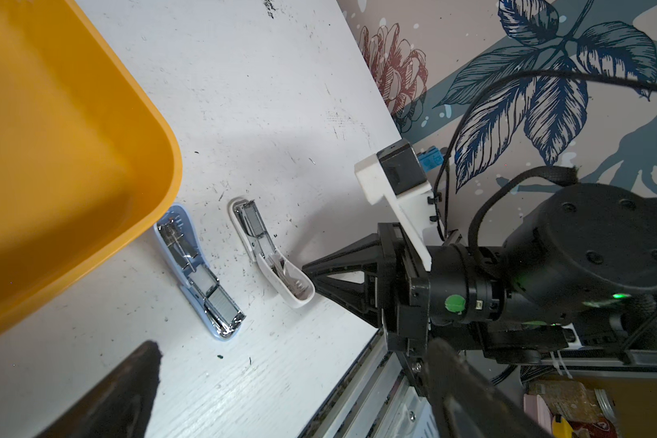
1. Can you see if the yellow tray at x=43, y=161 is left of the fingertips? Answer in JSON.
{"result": true}
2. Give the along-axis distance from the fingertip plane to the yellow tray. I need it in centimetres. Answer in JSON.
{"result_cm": 11.6}
